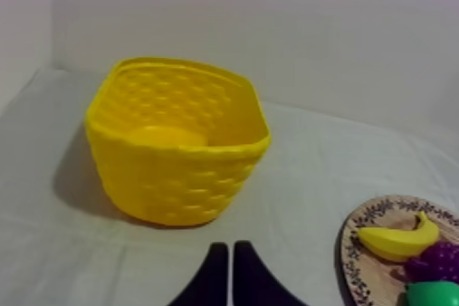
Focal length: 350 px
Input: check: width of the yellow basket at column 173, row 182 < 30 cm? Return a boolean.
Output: true
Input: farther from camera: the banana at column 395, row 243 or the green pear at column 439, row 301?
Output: the banana
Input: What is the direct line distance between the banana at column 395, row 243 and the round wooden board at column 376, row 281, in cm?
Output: 5.2 cm
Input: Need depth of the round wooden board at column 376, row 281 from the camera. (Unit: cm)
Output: 36.6 cm
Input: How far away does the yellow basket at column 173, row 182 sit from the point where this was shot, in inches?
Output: 13.1 in
